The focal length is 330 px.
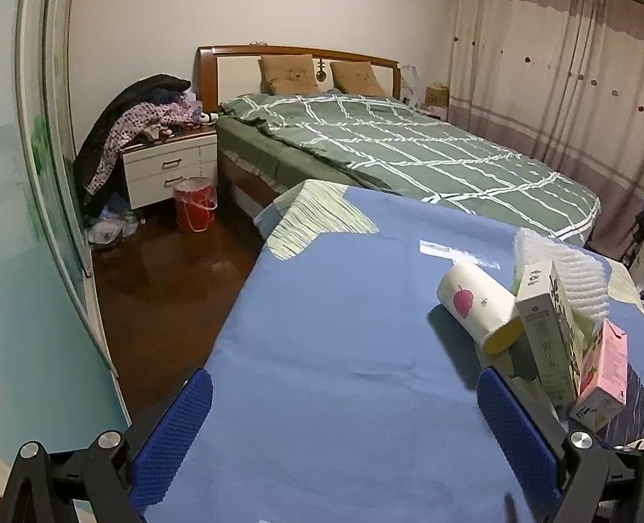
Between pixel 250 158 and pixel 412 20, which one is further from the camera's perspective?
pixel 412 20

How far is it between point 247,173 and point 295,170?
44.1 cm

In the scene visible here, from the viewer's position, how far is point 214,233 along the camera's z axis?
178.2 cm

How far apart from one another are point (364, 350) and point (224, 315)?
1138mm

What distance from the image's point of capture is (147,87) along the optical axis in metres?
1.48

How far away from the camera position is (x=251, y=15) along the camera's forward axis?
178.1 centimetres

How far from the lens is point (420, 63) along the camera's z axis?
2868 millimetres

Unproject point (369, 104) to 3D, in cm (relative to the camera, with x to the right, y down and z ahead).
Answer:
(34.2, -119.1, 226.3)

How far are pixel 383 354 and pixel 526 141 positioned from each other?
3.17 meters

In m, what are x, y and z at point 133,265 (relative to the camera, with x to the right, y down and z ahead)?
(-0.986, 0.007, 1.506)

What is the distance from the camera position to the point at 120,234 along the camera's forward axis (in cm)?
164.5

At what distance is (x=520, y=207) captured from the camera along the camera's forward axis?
43.28 inches

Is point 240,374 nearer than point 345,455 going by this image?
No

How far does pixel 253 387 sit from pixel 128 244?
5.806 ft

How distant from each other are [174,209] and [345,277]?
1854 millimetres

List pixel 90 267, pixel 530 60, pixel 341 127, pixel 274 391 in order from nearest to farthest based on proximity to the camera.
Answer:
1. pixel 274 391
2. pixel 90 267
3. pixel 341 127
4. pixel 530 60

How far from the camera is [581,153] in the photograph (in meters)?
2.10

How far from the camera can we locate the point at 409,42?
2644mm

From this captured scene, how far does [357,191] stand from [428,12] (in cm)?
335.6

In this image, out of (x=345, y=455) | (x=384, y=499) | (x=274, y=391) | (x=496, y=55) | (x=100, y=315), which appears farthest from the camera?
(x=496, y=55)

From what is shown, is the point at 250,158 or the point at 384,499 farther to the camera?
the point at 250,158

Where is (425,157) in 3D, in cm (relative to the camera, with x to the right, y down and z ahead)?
(49.1, -50.6, 146.5)

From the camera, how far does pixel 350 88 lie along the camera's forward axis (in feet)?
7.72
